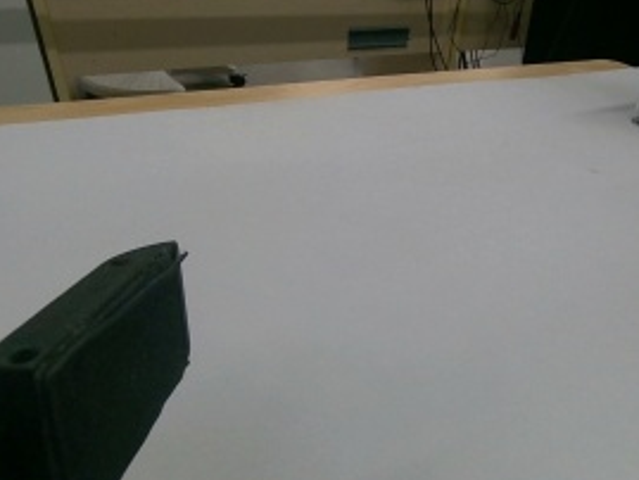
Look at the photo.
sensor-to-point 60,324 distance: 7 cm
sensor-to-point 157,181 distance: 33 cm
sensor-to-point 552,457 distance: 18 cm
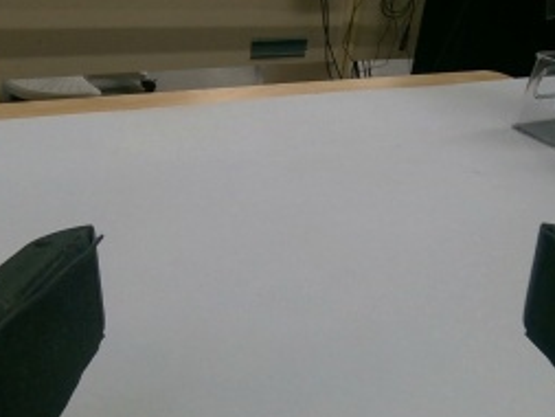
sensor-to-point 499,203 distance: 35 cm
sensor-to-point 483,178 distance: 38 cm
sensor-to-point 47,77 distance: 135 cm
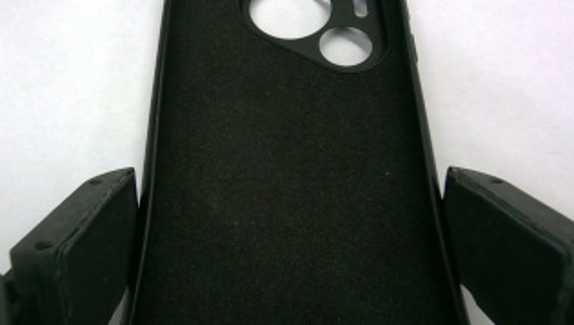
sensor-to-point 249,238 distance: 9 cm
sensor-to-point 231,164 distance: 9 cm
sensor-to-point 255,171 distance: 9 cm
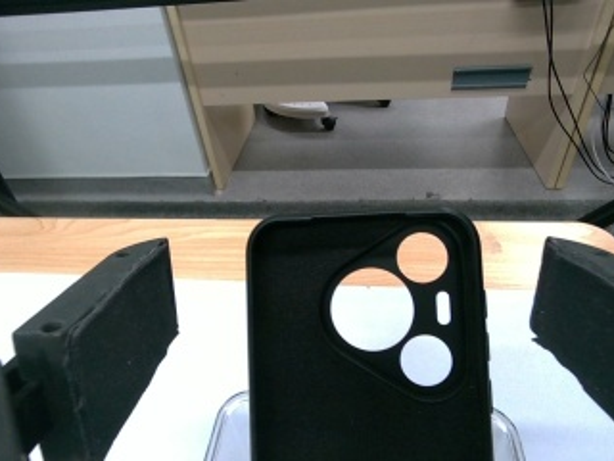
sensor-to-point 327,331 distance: 14 cm
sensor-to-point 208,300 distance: 29 cm
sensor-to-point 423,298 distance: 14 cm
